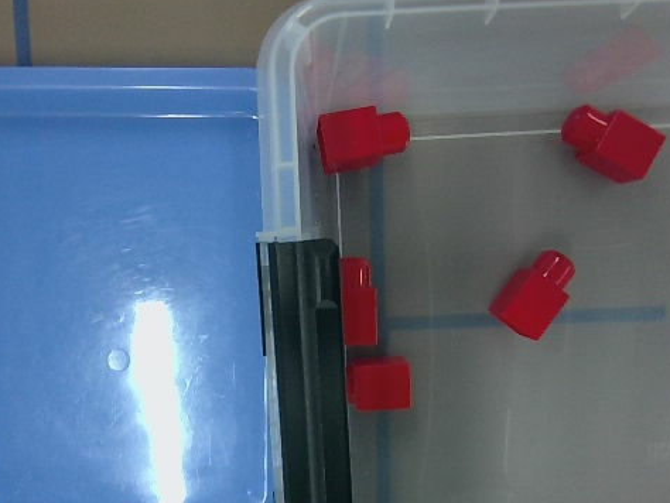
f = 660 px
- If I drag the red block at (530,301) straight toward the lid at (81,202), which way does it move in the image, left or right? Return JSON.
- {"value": "left"}
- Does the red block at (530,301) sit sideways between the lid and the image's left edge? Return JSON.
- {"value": "no"}
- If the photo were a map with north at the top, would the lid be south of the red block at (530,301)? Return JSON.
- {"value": "no"}
